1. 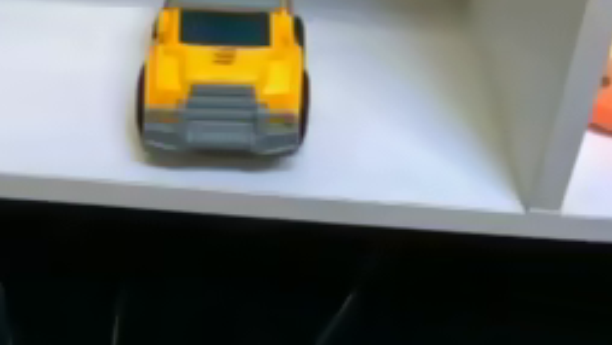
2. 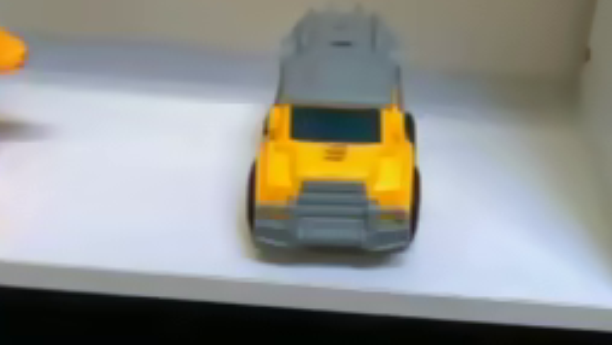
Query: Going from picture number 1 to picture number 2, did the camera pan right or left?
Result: left
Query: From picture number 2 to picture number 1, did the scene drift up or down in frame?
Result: up
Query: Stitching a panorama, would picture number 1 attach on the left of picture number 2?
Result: no
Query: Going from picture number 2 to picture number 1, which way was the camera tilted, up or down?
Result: down
